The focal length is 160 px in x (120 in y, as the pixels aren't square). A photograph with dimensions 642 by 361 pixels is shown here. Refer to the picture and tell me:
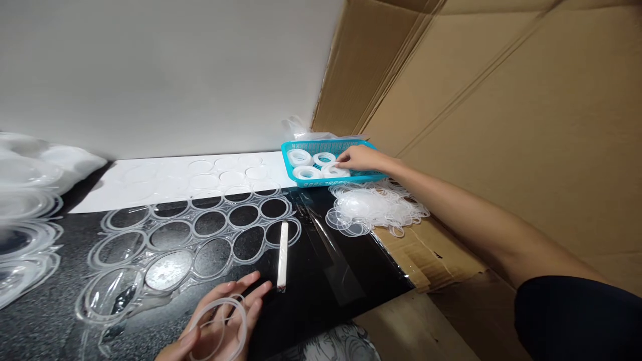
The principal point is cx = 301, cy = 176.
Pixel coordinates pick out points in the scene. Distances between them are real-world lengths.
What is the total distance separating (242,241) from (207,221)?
3.45 inches

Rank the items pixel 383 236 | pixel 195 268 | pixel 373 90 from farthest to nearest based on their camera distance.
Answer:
pixel 373 90
pixel 383 236
pixel 195 268

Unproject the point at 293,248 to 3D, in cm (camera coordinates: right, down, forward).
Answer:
(-1.4, 17.1, 28.0)

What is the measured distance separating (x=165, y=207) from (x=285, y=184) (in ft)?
0.825

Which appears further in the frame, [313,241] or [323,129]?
[323,129]

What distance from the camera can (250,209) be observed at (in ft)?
1.075

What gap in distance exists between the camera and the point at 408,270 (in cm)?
27.3

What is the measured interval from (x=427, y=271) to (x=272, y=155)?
0.490 meters

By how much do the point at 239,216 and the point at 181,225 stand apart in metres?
0.101

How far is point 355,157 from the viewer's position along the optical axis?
1.145 ft

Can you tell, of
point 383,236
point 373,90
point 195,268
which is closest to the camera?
point 195,268

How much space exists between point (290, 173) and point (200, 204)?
0.683 ft

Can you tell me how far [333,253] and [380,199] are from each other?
180mm

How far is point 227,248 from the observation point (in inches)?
10.46

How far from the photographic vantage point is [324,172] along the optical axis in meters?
0.407

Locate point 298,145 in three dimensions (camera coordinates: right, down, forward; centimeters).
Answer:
(-1.1, -12.7, 47.1)

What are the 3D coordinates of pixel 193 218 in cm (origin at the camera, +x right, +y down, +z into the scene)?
(-20.8, 10.4, 29.9)

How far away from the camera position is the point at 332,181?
0.391m

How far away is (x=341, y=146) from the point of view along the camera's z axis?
1.664 ft

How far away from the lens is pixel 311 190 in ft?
1.309

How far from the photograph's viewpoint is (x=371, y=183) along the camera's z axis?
0.430 metres

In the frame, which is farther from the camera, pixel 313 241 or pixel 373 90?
pixel 373 90

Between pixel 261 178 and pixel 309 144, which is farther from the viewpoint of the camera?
pixel 309 144
